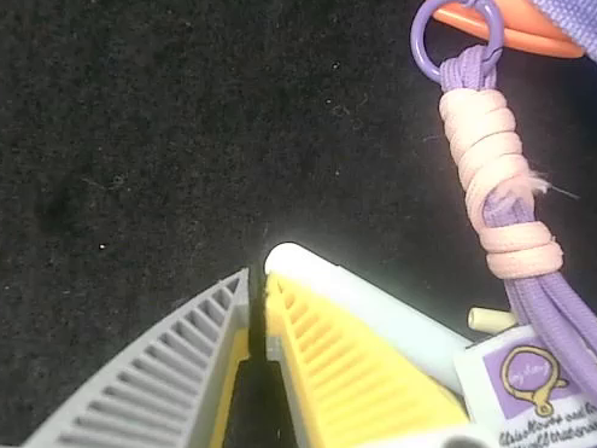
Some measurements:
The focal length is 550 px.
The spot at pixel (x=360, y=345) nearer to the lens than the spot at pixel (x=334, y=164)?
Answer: yes
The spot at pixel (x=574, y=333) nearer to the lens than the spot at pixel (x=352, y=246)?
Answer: yes
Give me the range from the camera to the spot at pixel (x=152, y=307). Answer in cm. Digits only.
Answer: 14.0
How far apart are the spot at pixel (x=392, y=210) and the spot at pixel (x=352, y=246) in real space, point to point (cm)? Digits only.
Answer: 1.4
